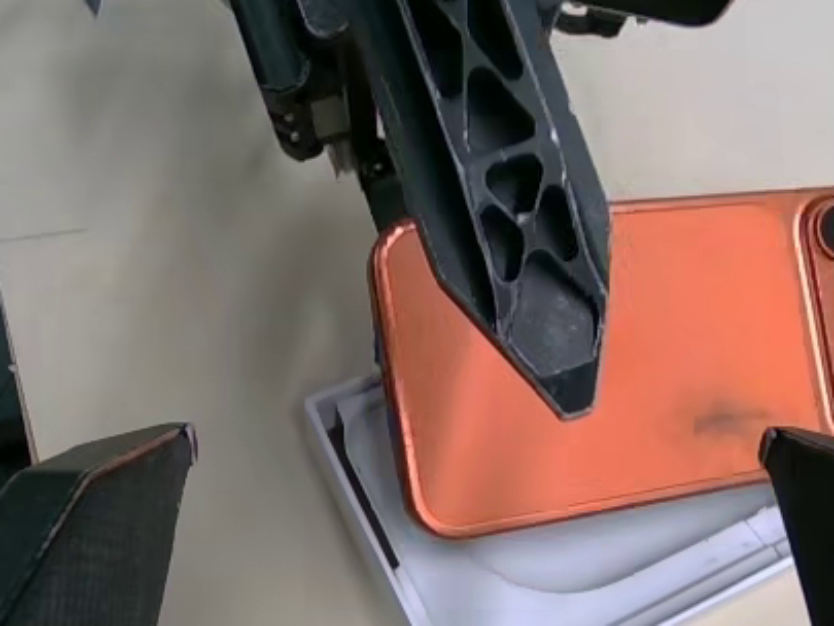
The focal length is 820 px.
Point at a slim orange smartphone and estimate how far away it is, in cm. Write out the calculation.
Position in the image: (762, 307)
Edge pixels: (636, 202), (686, 494)
Size in pixels = √((686 − 636)² + (494 − 202)²) = 296 px
Physical size ≈ 7.6 cm
Distance from the camera = focal length × physical size / size in pixels = 820 × 7.6 / 296 = 21.1 cm
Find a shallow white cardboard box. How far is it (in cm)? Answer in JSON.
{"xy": [507, 616], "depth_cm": 20.6}
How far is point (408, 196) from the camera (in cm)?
12.1
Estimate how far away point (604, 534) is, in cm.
22.1
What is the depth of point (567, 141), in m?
0.12
